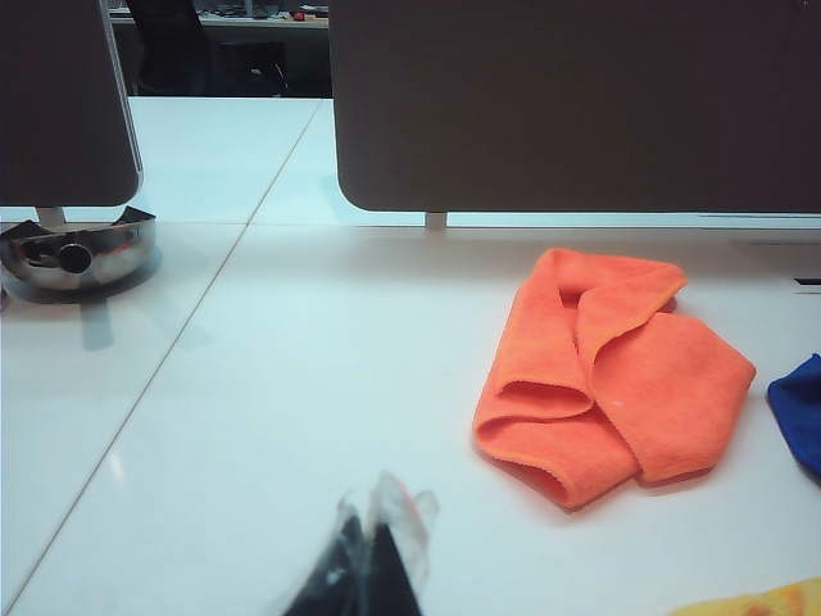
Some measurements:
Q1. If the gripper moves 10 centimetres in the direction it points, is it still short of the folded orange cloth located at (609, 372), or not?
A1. yes

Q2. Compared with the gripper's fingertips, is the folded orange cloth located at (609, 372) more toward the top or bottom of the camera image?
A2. top

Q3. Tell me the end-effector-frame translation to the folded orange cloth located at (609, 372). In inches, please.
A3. right: 5.0 inches, down: 5.4 inches, forward: 9.5 inches

